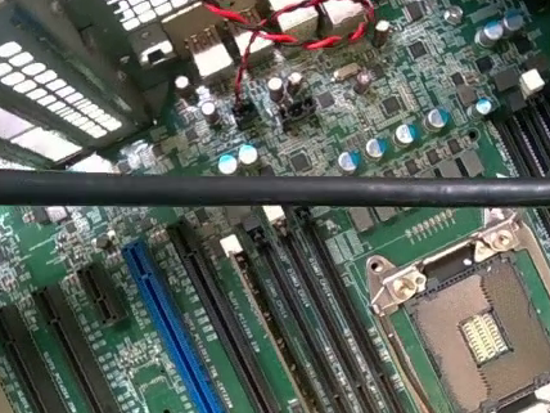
How far is the spot at pixel (204, 4) from me, looking through this camera? Answer in m. Round it.
about 0.18m

Give me the depth of the spot at pixel (469, 26). Answer in m. Round it.
about 0.22m

What is the distance between the camera and the spot at pixel (352, 299)? Answer in m. Round it.
about 0.21m

Tell me how far into the scene the spot at pixel (140, 376) sits, measured from the camera. Answer in m. Round it.
about 0.21m

How far do you reckon the spot at pixel (140, 376) is from the spot at pixel (352, 299)? Answer in m. Round it.
about 0.10m

Using depth, how far is the spot at pixel (469, 26) from the spot at pixel (204, 4)? Answer in m. Round it.
about 0.12m

